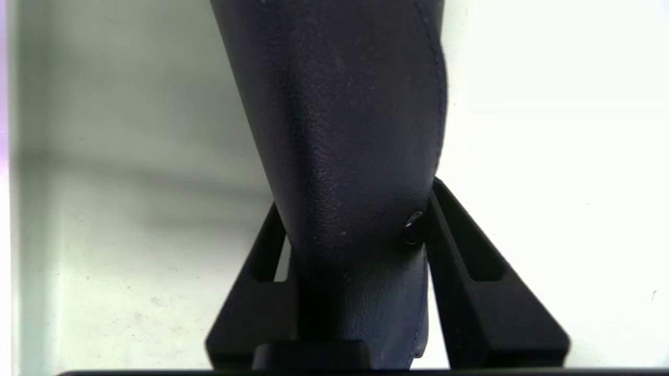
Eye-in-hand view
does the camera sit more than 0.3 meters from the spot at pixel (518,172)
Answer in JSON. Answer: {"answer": false}
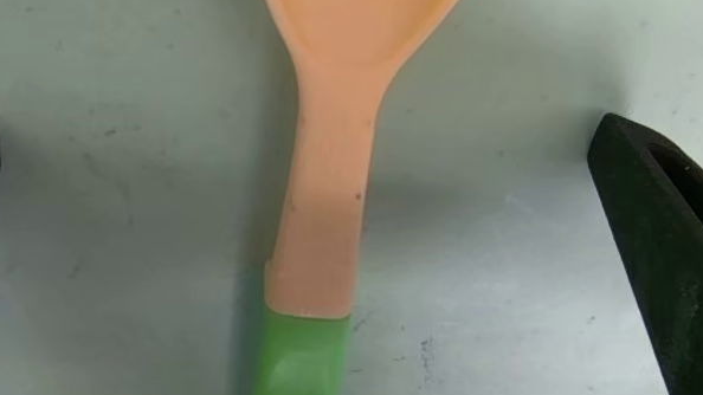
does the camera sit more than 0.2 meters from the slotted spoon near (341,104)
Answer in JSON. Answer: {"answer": false}
